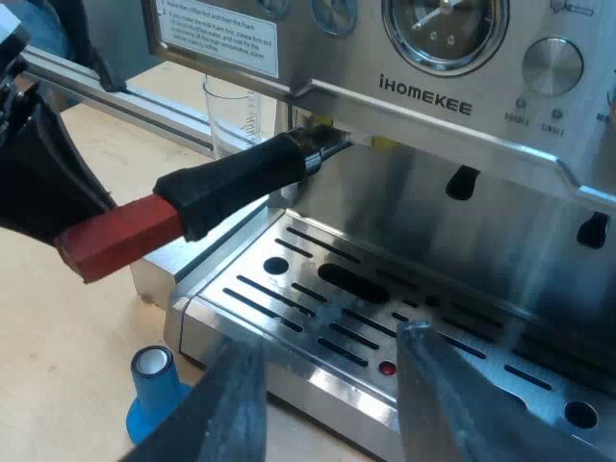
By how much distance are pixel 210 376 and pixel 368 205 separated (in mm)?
329

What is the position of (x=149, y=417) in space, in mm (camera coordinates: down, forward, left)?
(109, 368, 104)

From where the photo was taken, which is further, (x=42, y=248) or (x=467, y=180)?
(x=42, y=248)

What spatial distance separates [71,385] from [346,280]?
206mm

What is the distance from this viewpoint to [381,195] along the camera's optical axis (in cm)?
41.6

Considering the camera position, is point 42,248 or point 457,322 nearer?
point 457,322

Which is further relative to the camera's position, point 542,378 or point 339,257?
point 339,257

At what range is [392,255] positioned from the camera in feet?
1.439

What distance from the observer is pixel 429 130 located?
239 mm

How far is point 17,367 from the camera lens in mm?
426

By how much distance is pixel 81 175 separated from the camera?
0.256m

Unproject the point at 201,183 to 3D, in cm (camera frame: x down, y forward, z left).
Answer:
(-2.8, 27.7, 5.4)

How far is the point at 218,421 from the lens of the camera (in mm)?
92

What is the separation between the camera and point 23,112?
0.234 metres

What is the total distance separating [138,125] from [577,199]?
21.80 inches

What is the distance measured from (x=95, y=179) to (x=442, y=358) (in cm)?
20.7

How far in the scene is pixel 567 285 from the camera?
37.4 cm
